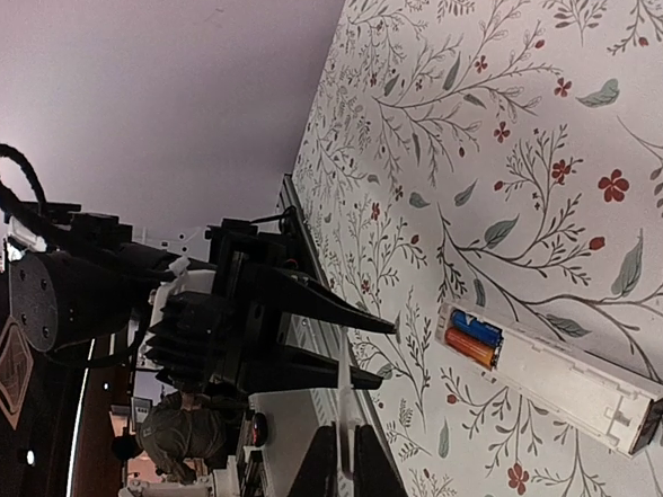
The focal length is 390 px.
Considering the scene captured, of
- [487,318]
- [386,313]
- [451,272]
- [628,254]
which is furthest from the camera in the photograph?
[386,313]

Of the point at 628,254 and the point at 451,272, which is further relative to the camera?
the point at 451,272

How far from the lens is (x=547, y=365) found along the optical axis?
0.153 meters

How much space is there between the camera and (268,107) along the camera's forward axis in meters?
0.684

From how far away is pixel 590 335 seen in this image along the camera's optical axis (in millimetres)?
156

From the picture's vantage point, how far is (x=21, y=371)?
118.32 inches

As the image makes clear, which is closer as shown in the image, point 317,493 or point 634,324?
point 317,493

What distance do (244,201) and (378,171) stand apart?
475mm

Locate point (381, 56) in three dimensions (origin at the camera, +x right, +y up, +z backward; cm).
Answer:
(5.7, 22.1, -40.5)

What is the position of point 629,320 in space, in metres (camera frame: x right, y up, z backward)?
(0.135, -0.033, -0.136)

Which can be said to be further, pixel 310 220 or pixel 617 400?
pixel 310 220

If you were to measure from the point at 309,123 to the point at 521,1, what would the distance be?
0.483 m

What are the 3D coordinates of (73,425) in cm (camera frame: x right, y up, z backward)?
(-325.5, -224.0, -376.2)

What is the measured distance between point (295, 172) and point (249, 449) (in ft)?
2.030

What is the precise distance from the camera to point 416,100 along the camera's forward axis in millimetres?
329

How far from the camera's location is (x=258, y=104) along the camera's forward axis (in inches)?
26.60

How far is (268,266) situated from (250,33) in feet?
1.819

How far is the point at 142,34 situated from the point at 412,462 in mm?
728

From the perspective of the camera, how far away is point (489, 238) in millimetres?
232

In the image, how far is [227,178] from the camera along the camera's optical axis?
76.1 cm

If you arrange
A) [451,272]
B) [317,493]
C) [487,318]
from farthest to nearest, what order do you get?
[451,272] → [487,318] → [317,493]

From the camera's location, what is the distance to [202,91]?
0.638 m

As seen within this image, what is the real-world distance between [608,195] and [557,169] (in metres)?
0.037
